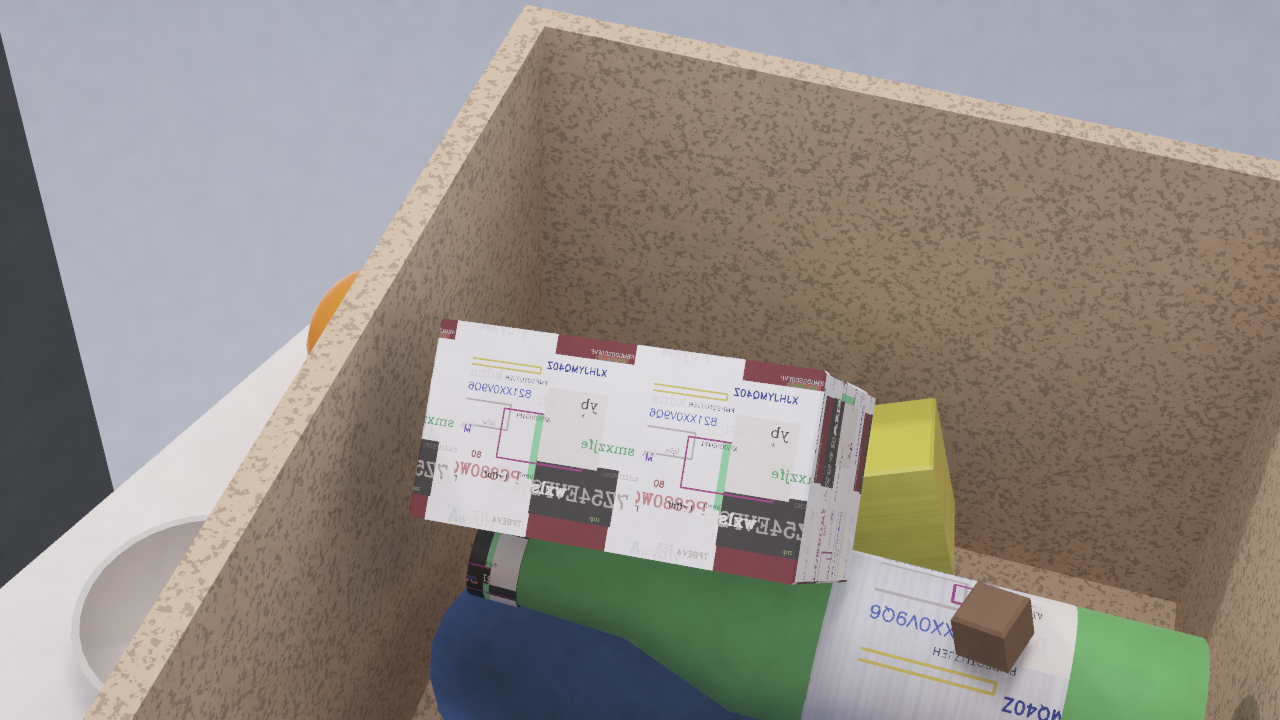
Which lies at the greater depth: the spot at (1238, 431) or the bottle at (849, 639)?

The spot at (1238, 431).

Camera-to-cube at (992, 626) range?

50.2 cm.

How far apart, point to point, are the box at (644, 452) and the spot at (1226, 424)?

27.4 cm.

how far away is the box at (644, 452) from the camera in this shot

47.6 cm.

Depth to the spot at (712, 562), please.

46.6 cm.

